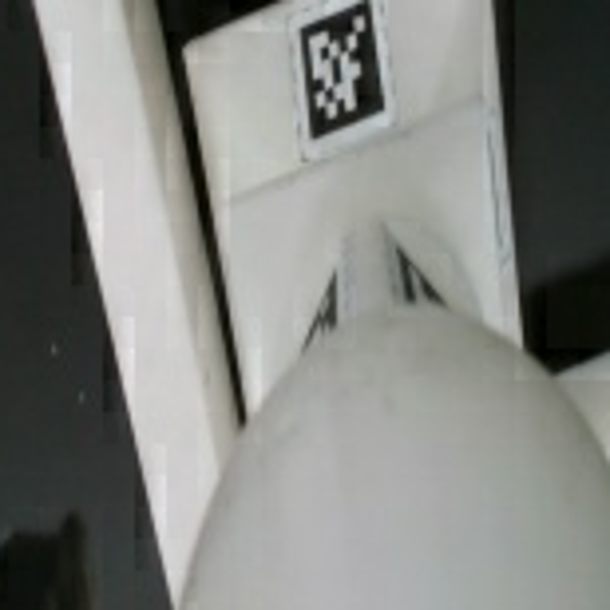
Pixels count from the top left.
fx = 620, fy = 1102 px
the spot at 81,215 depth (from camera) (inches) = 7.9
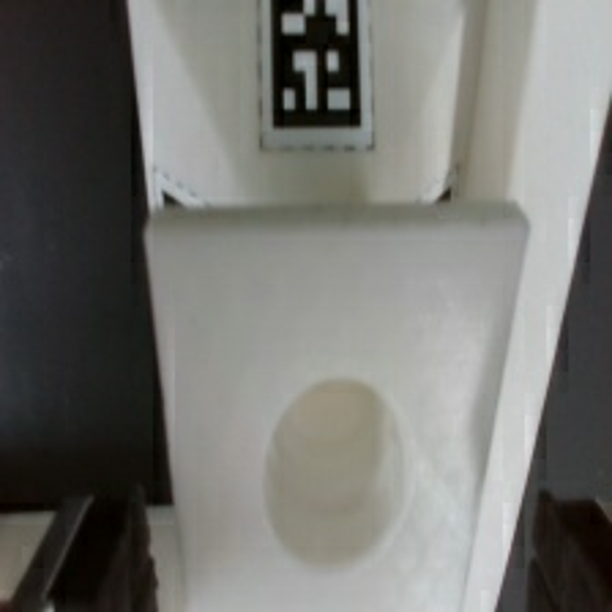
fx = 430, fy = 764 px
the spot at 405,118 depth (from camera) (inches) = 4.0
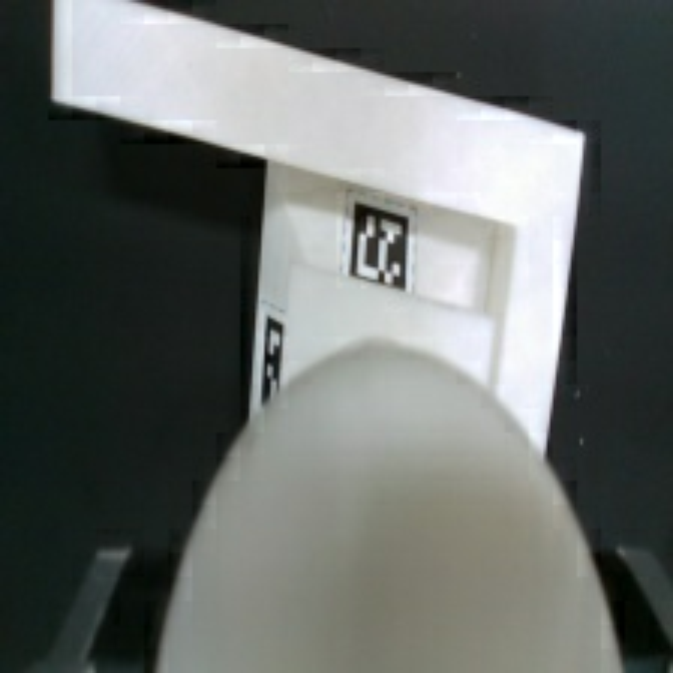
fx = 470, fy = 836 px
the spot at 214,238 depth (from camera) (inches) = 7.4
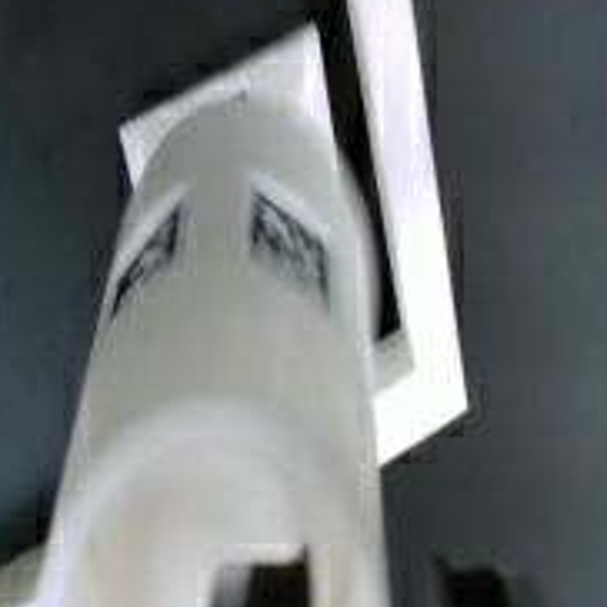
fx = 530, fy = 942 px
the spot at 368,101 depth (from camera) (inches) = 8.2
